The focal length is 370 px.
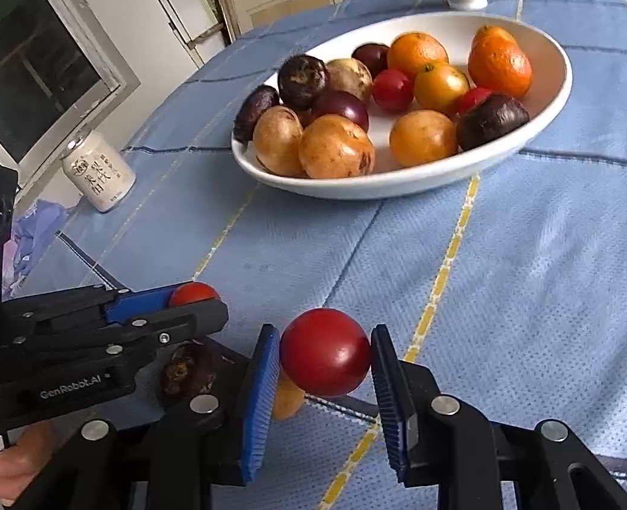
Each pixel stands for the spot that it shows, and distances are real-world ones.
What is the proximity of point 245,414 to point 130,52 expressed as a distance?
61.49 inches

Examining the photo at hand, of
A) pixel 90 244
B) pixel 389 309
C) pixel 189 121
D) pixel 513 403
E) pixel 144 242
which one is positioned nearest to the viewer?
pixel 513 403

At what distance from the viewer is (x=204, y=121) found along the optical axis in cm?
42.6

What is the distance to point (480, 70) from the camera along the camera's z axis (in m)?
0.20

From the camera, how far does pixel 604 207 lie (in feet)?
0.48

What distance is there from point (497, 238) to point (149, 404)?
0.692 ft

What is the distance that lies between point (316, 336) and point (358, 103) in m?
0.16

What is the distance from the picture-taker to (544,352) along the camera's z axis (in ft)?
0.41

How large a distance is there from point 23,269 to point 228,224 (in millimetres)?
729

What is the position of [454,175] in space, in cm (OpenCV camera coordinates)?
(6.8, -3.8, 16.7)

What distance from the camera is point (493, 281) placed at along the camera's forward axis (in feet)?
0.51

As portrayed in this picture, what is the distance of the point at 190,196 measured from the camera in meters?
0.32

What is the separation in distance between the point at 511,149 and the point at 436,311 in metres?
0.09

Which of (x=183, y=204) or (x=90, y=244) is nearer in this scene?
(x=183, y=204)

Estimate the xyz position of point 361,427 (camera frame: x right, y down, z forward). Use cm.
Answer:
(1.9, 7.1, 14.0)

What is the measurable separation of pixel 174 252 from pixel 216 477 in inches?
9.13

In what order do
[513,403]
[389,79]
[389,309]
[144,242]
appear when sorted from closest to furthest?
[513,403], [389,309], [389,79], [144,242]

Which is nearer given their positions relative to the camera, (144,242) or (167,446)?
(167,446)

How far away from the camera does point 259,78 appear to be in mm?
447

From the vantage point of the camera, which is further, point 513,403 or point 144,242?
point 144,242

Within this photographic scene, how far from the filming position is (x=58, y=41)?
99.8 centimetres

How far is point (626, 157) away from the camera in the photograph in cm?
15.3

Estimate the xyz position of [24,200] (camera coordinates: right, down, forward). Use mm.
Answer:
(-1020, -179, 997)
